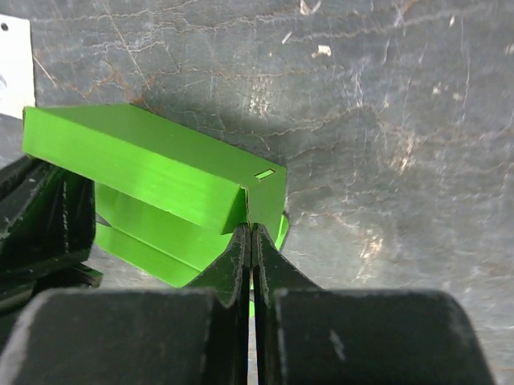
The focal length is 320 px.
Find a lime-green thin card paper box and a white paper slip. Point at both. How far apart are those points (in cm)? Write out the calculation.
Lime-green thin card paper box: at (175, 188), depth ≈ 14.0 cm
White paper slip: at (17, 67), depth ≈ 25.3 cm
Difference across the image ≈ 18.7 cm
Depth difference = 25.3 - 14.0 = 11.3 cm
Distance = sqrt(difference across the image^2 + depth difference^2) = sqrt(18.7^2 + 11.3^2) = 21.8 cm
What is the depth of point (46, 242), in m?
0.182
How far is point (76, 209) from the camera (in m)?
0.196
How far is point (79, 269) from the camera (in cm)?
19.7
